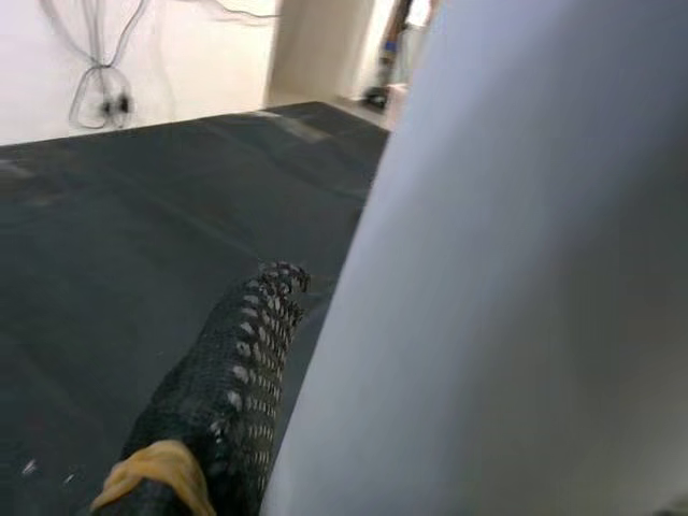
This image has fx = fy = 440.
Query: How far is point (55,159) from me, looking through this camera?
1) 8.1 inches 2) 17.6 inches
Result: 2
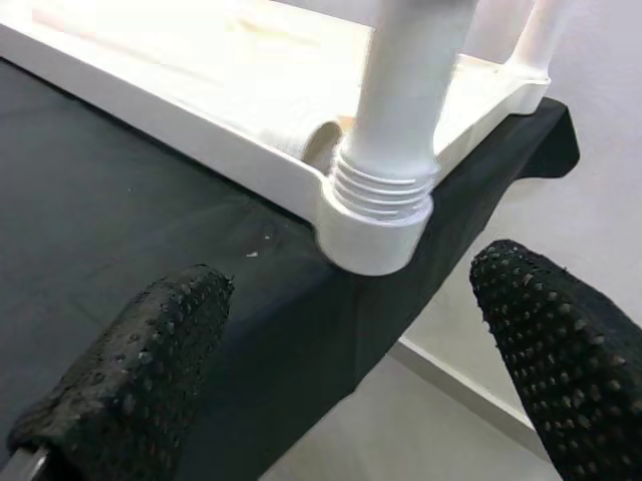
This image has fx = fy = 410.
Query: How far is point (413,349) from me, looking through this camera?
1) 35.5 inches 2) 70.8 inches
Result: 1
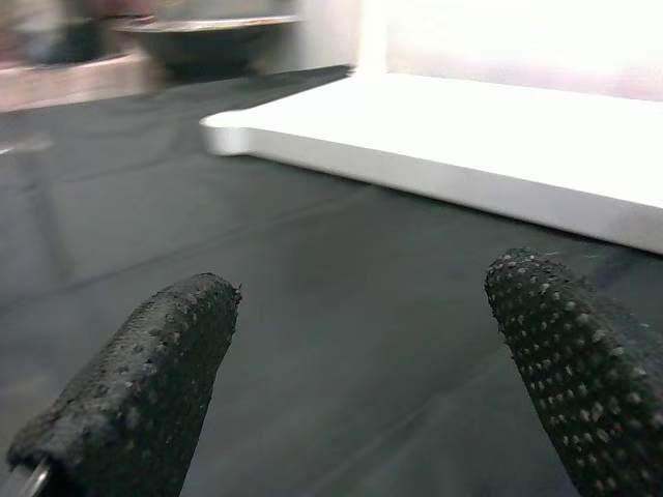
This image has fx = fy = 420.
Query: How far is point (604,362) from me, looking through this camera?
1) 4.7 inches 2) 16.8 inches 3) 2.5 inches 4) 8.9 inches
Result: 3
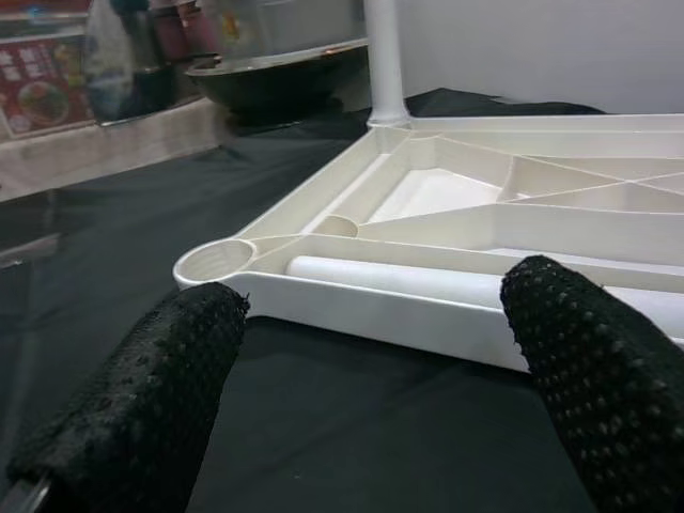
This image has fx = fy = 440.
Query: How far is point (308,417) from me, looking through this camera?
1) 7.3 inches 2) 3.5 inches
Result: 1
